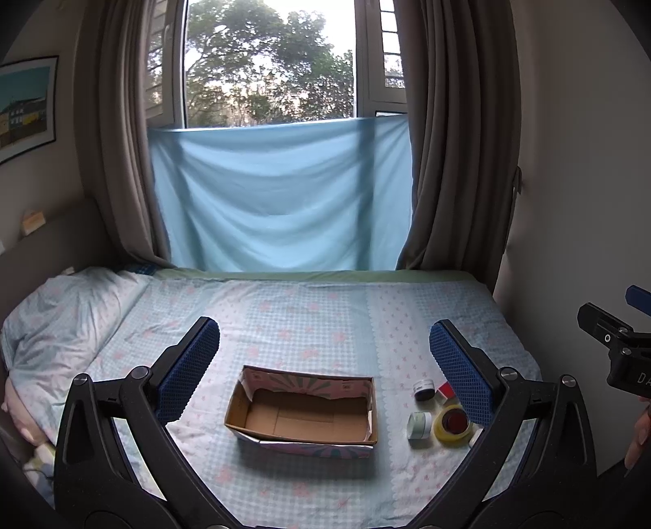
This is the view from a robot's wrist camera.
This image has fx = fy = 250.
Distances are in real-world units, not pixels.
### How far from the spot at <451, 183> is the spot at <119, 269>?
156.3 cm

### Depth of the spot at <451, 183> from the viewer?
83.2 cm

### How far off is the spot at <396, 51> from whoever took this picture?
82.0 cm

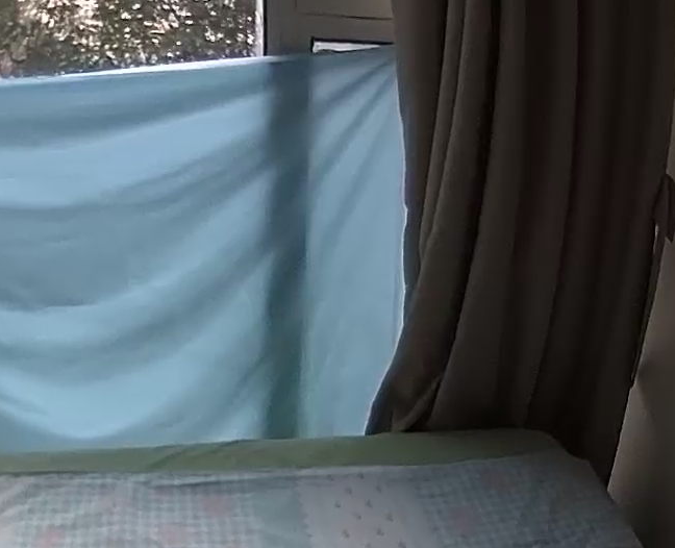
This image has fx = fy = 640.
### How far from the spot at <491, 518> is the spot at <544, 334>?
35.8 cm

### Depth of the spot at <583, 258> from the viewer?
109.5 cm

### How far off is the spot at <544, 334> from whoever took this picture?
111.6 cm

